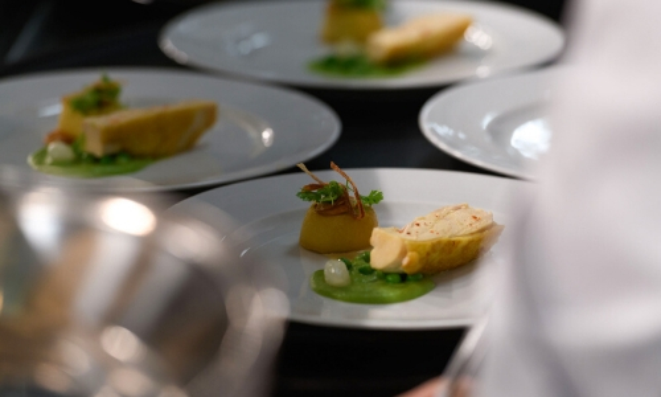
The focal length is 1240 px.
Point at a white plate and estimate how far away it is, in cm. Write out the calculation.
Pixel: (399, 205)
Endpoints: (172, 208), (500, 253)
Apparent size = √((500 − 172)² + (253 − 208)²) = 331 px
Real size ≈ 22.2 cm
Distance from the camera = focal length × real size / apparent size = 1240 × 22.2 / 331 = 83.2 cm
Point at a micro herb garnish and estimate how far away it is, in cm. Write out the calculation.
Pixel: (337, 195)
Endpoints: (303, 187), (377, 203)
Apparent size = √((377 − 303)² + (203 − 187)²) = 76 px
Real size ≈ 5.0 cm
Distance from the camera = focal length × real size / apparent size = 1240 × 5.0 / 76 = 81.6 cm
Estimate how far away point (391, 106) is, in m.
1.144
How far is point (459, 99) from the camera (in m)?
1.080
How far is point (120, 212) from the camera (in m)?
0.589
